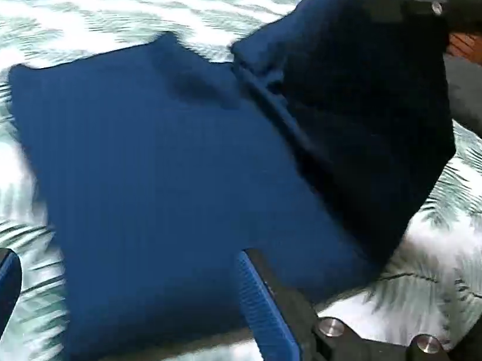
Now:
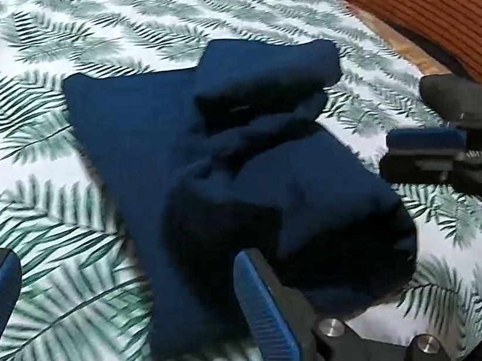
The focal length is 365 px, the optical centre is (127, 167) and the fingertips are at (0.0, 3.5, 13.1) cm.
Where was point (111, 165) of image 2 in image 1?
[46, 155]
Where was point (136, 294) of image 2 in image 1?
[59, 293]
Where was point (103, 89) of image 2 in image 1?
[46, 77]
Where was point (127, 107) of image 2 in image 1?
[67, 94]
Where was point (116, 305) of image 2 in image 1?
[36, 305]
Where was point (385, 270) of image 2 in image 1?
[353, 261]
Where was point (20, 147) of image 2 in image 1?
out of view
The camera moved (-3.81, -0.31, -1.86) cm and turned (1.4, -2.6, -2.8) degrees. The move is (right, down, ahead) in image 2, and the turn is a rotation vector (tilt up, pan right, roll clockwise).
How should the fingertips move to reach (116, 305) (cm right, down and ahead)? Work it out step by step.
Same point in image 1: (36, 305)
Lens distortion: too large to triangulate
Estimated depth ≈ 19.8 cm
Right of the camera ≈ -0.6 cm
Down from the camera ≈ 7.9 cm
From the fingertips = (right, down, depth) - fingertips = (-0.6, 7.9, 19.8) - (0.0, 3.5, 13.1) = (-0.6, 4.4, 6.7) cm
Between the fingers? no
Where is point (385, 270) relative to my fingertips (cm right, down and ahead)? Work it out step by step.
Same point in image 1: (353, 261)
Lens distortion: too large to triangulate
Estimated depth ≈ 18.9 cm
Right of the camera ≈ 17.0 cm
Down from the camera ≈ 6.8 cm
From the fingertips = (right, down, depth) - fingertips = (17.0, 6.8, 18.9) - (0.0, 3.5, 13.1) = (17.0, 3.3, 5.8) cm
Between the fingers? no
